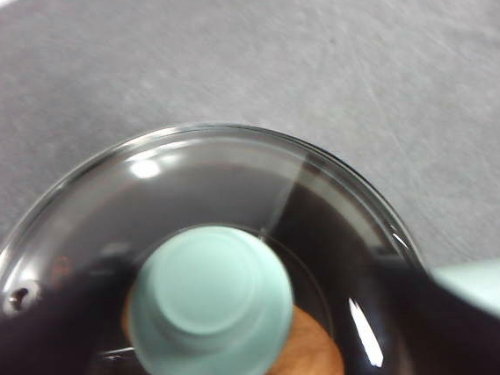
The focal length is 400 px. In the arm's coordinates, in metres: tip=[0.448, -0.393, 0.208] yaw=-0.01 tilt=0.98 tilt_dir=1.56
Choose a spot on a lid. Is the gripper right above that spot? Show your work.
Lid: at (255, 181)
Where the gripper would land: (254, 260)
Error right in the picture ≈ 0.001 m
Error up in the picture ≈ 0.047 m
Picture right, in the arm's axes = (cos(yaw), sin(yaw)) = (cos(-0.01), sin(-0.01)) = (1.000, -0.010)
Picture up, in the arm's axes = (-sin(yaw), cos(yaw)) = (0.010, 1.000)
Move = error right · picture right + error up · picture up = 0.001 · (1.000, -0.010) + 0.047 · (0.010, 1.000) = (0.001, 0.047) m
Goal = tip + move = (0.448, -0.393) + (0.001, 0.047) = (0.449, -0.346) m
Length of the move = √(0.001² + 0.047²) = 0.047 m
Lined up (within 0.02 m)? 0.047 ≥ 0.02, so no
